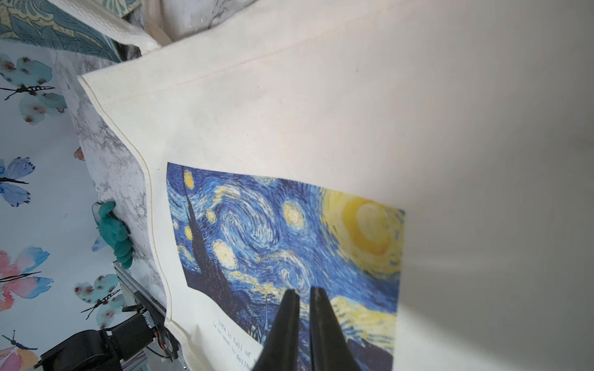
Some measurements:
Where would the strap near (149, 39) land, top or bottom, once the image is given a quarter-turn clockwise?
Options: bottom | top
top
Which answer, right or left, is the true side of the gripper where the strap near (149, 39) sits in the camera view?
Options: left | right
left
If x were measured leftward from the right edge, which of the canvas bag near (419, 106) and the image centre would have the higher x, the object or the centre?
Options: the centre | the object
the centre
